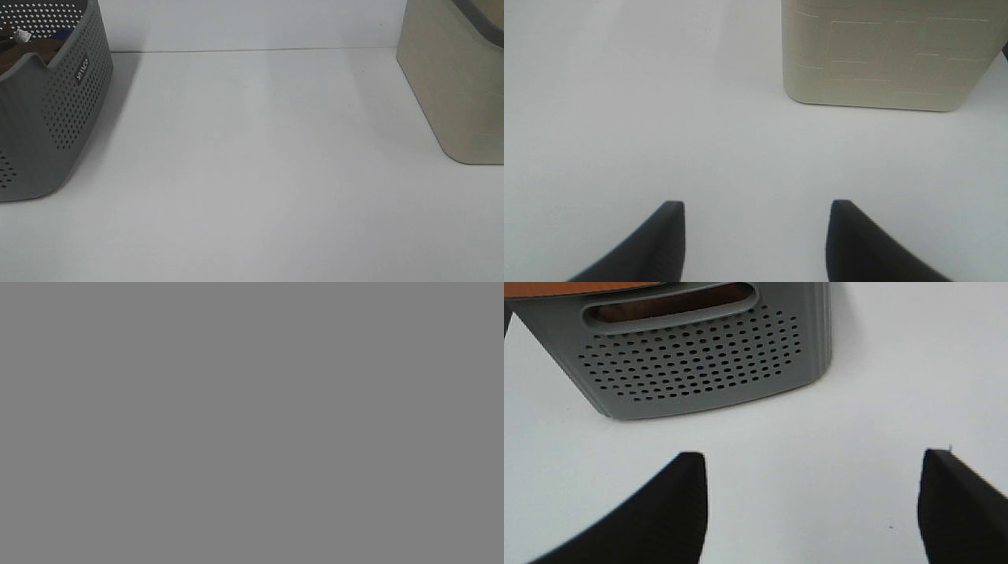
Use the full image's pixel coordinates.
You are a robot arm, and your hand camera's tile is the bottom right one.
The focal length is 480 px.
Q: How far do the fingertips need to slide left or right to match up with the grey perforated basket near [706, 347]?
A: I'd say 3.1 in to the left.
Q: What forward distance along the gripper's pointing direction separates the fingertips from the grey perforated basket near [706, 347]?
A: 10.1 in in the pointing direction.
